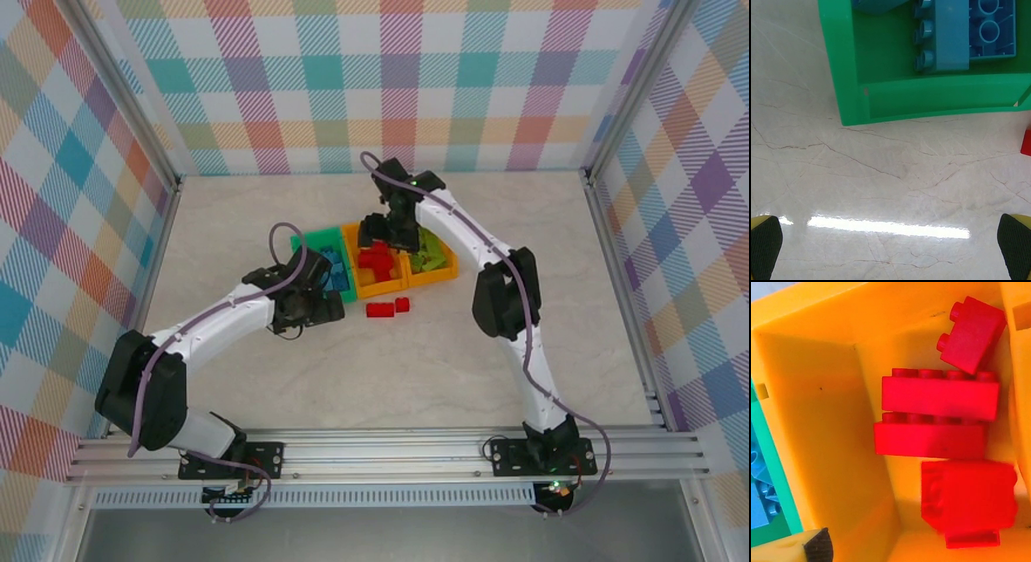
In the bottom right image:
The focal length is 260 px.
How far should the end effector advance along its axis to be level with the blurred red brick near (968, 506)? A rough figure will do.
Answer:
The blurred red brick near (968, 506): 4 centimeters.
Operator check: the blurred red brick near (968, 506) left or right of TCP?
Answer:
Hmm, right.
